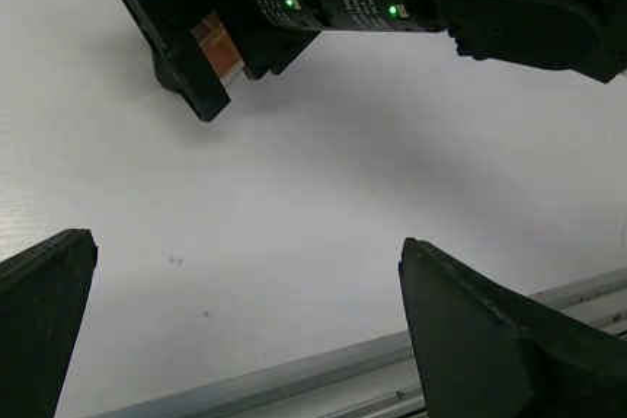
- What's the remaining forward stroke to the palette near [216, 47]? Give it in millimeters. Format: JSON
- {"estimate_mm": 172}
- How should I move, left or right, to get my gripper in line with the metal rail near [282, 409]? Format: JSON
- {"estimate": "right"}
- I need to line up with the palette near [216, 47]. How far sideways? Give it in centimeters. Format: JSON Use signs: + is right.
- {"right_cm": -2.3}
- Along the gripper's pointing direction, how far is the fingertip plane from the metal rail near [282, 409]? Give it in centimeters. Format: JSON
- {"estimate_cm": 4.7}
